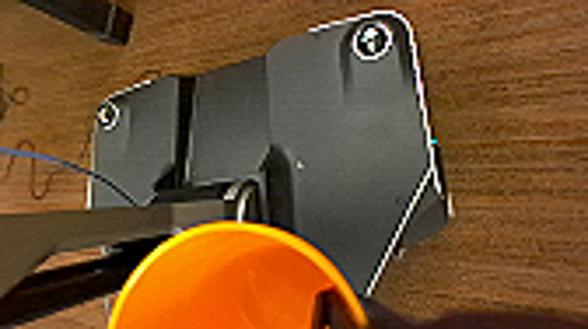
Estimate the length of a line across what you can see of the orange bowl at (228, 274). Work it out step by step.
Physical span ≈ 8.9 cm
Edge pixels: (131, 274), (341, 274)
Span in pixels = 341 - 131 = 210 px
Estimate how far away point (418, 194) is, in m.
0.40
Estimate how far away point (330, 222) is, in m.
0.43
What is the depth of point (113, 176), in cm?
63.0
